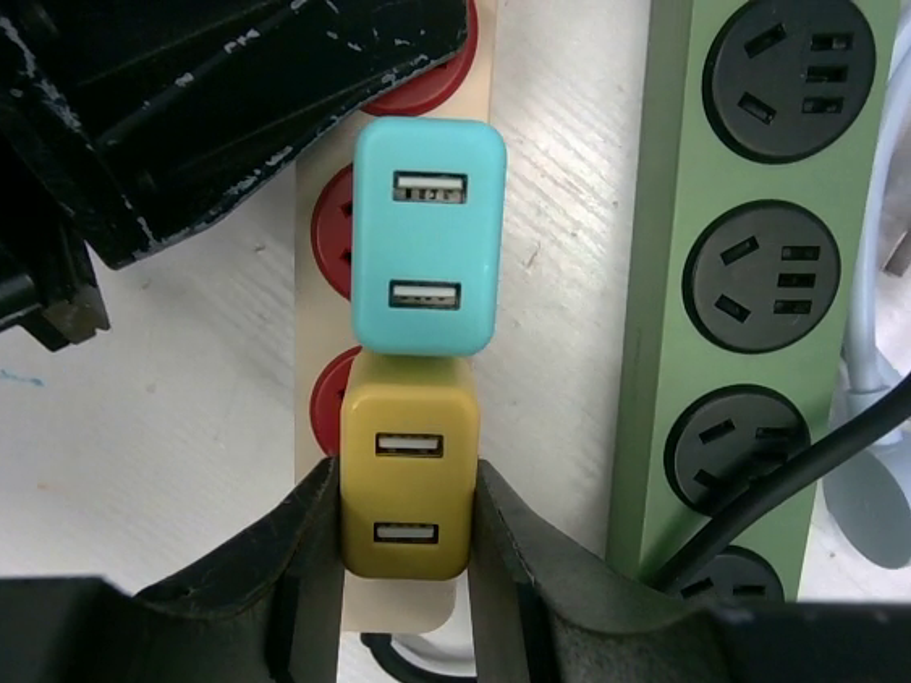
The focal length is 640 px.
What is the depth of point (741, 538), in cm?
17.1
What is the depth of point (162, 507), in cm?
20.7
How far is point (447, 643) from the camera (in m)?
0.215
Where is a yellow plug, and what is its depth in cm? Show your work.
Pixel: (411, 405)
Edge pixels: (342, 462), (476, 470)
Apparent size = √((476 - 342)² + (470 - 462)²) = 134 px
Physical size ≈ 2.6 cm
Distance = focal length · physical size / apparent size = 640 · 2.6 / 134 = 12.4 cm
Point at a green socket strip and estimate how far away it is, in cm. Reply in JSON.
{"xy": [693, 178], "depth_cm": 14.9}
